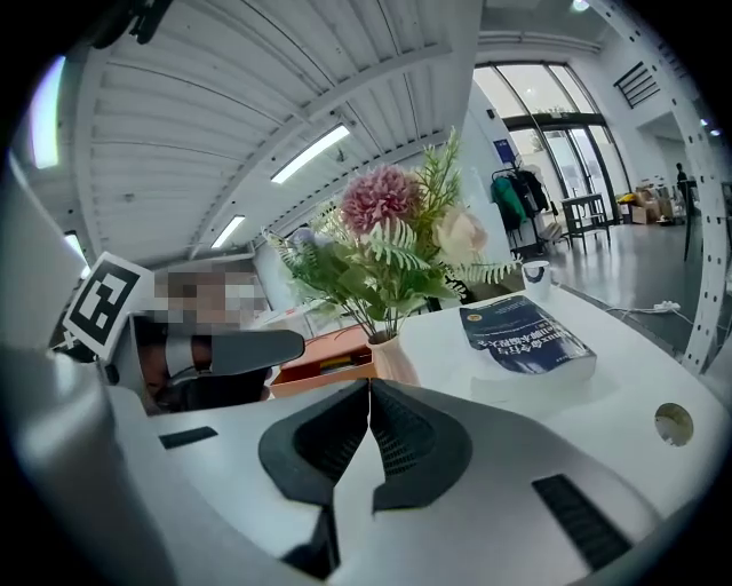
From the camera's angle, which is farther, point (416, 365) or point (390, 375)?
point (416, 365)

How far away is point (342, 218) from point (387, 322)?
12.0 cm

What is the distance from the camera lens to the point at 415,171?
10.1 cm

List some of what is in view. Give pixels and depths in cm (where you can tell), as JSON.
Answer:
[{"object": "flowers", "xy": [389, 251]}, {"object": "vase", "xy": [395, 354], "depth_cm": 20.1}]

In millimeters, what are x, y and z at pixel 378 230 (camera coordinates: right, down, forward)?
(6, -40, 105)

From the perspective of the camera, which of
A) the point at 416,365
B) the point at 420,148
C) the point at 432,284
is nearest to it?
the point at 432,284

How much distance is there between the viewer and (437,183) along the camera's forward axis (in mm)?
99

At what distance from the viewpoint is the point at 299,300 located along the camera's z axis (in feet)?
0.731

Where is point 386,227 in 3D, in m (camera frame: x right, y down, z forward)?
(0.011, -0.042, 0.104)

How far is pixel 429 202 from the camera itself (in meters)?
0.103

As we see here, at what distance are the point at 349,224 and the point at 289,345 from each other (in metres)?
0.098

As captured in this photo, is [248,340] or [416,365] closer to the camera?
[248,340]

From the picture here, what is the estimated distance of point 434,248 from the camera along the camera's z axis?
0.111 m

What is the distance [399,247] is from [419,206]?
0.031m

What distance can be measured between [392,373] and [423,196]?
19.0 cm

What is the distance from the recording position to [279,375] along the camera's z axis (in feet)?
1.149

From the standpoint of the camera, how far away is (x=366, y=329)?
0.217 m

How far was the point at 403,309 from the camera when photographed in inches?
6.60
